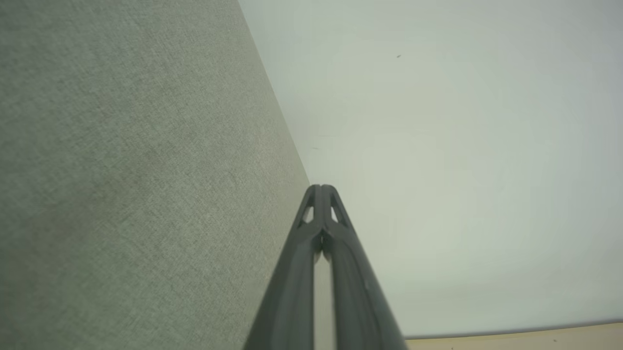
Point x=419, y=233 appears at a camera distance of 83.6 centimeters.
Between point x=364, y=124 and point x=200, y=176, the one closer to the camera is point x=200, y=176.
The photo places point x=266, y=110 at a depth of 38.1 centimeters.
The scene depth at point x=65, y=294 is 10.1 centimeters.
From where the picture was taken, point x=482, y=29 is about 48.5 centimeters away.
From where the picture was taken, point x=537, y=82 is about 52.6 centimeters away.
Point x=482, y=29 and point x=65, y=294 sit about 72.8 centimeters from each other.
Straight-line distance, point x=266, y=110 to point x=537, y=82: 63.4 centimeters.
